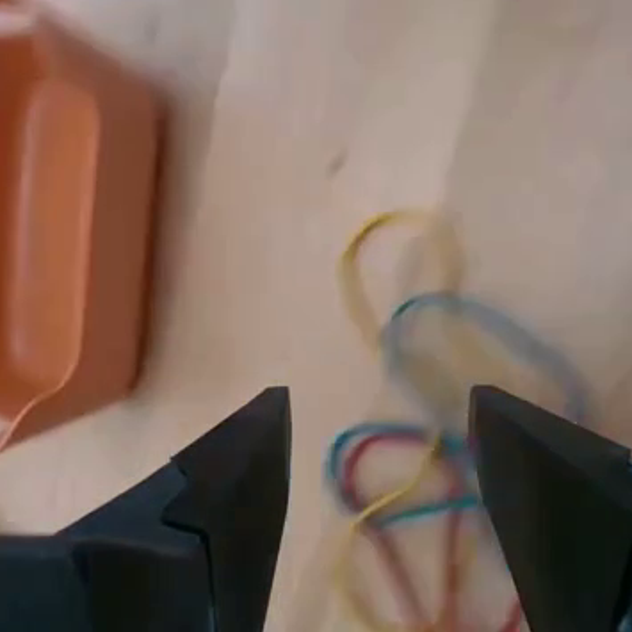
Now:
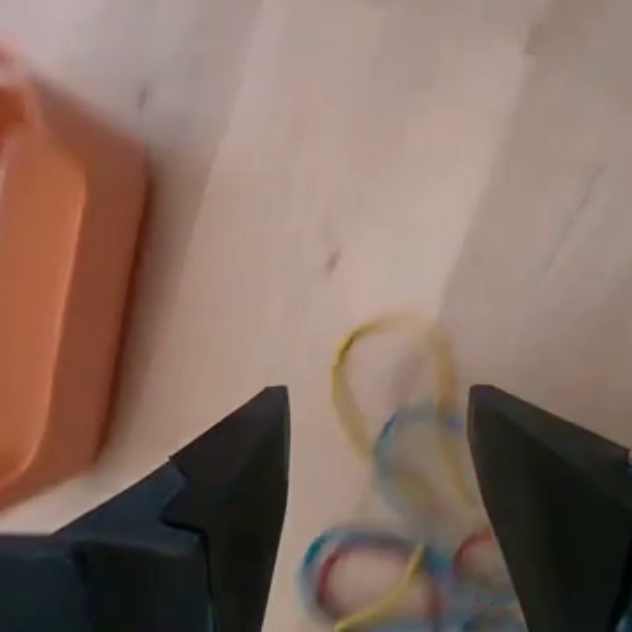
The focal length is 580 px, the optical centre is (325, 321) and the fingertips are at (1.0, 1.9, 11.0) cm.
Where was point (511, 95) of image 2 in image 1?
out of view
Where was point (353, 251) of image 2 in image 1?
[354, 159]
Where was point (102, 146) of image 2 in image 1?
[116, 82]
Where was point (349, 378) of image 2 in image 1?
[361, 269]
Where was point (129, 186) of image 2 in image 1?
[140, 111]
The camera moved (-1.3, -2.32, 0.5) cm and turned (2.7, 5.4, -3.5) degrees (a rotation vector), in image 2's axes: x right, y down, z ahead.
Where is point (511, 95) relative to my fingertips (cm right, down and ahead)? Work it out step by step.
Same point in image 1: out of view, so can't triangulate
Depth: about 16.0 cm
Right of the camera = (x - centre x) * depth / focal length = (511 - 325) * 16.0 / 580 = 5.1 cm
Down from the camera = (y - centre y) * depth / focal length = (95 - 321) * 16.0 / 580 = -6.2 cm
Offset = (right, down, depth) - fingertips = (5.1, -6.2, 16.0) - (1.0, 1.9, 11.0) = (4.1, -8.1, 5.0) cm
Between the fingers? no
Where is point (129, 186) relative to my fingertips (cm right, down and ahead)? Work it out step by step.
Same point in image 1: (140, 111)
Lens distortion: small
Without the rotation = (140, 111) rotated by (-2.7, -5.4, 3.5) degrees = (94, 122)
Disparity in y = 122 - 186 = -64 px
Pixels from centre = 122 - 321 = -199 px
Depth = (focal length * move down - pixels from centre * move ahead) / disparity = (580 * (-2.32) - (-199) * 0.5) / (-64) = (-1345.6 - (-99.5)) / (-64) = -1246.1 / (-64) = 19.5 cm
Right of the camera = (x - centre x) * depth / focal length = (129 - 325) * 19.5 / 580 = -6.6 cm
Down from the camera = (y - centre y) * depth / focal length = (186 - 321) * 19.5 / 580 = -4.5 cm
Offset = (right, down, depth) - fingertips = (-6.6, -4.5, 19.5) - (1.0, 1.9, 11.0) = (-7.6, -6.4, 8.5) cm
Between the fingers? no
